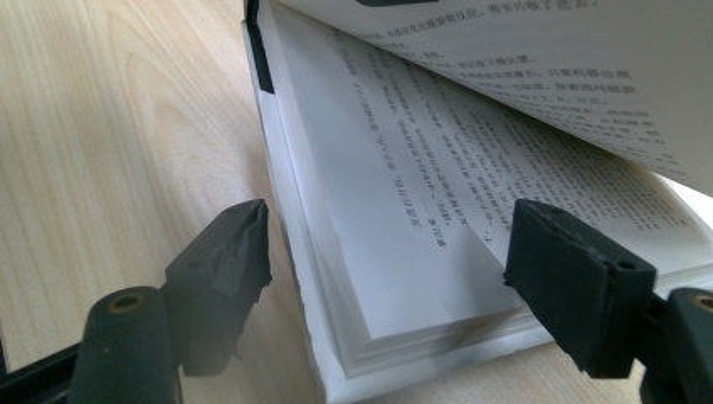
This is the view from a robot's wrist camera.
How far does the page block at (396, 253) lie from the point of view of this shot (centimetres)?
10.3 cm
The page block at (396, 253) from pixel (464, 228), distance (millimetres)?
20 mm
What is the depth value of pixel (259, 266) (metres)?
0.087 m
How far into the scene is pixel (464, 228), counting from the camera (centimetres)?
9.9 cm
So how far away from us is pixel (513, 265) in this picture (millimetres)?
90 mm
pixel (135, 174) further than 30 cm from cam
no
